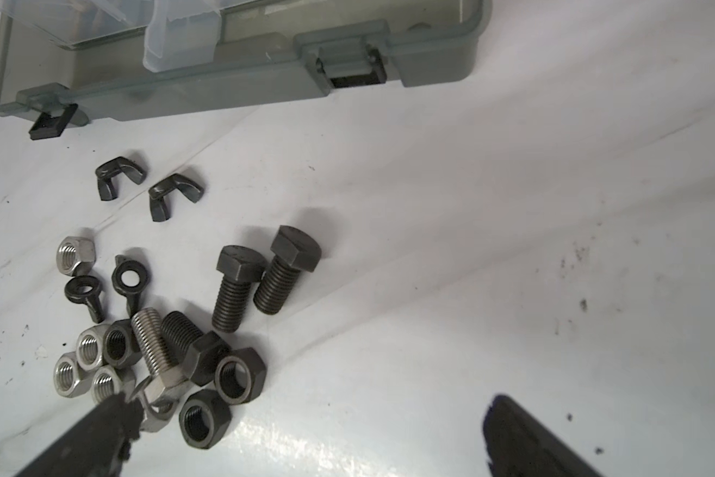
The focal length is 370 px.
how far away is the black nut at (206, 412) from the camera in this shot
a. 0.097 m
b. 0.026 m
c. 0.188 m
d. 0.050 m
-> c.
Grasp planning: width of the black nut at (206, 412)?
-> 0.027 m
